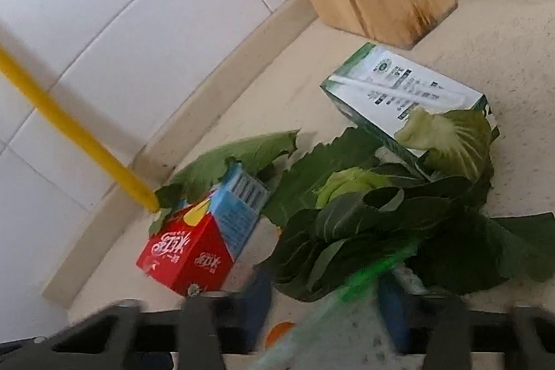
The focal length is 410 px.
- Could you tell me whether the green leaf located at (457, 139) would fit into a gap 3 inches wide?
- yes
- What is the distance between the green-and-white carton located at (379, 85) and the green leaf located at (457, 139), measured point to point?
- approx 3.3 inches
